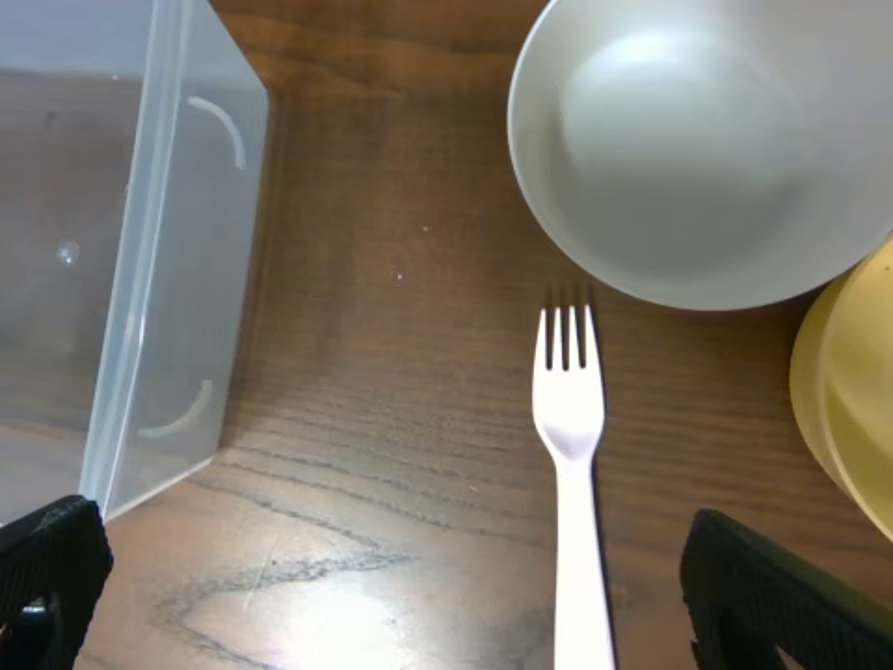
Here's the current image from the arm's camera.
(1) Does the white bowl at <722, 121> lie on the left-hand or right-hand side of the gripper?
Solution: right
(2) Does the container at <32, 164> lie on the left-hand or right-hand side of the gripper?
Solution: left
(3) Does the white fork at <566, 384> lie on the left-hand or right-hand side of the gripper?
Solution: right
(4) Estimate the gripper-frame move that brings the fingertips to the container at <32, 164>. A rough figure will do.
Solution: left: 6 in, up: 1 in, forward: 8 in
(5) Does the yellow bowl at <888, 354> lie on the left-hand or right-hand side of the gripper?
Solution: right
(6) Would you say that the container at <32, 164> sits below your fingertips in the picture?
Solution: no
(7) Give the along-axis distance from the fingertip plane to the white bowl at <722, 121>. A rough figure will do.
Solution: 6 in
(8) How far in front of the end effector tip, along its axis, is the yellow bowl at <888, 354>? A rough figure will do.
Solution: 5 in
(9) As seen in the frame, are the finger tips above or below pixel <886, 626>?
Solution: above
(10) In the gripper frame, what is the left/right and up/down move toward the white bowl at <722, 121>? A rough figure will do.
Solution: right: 5 in, up: 2 in
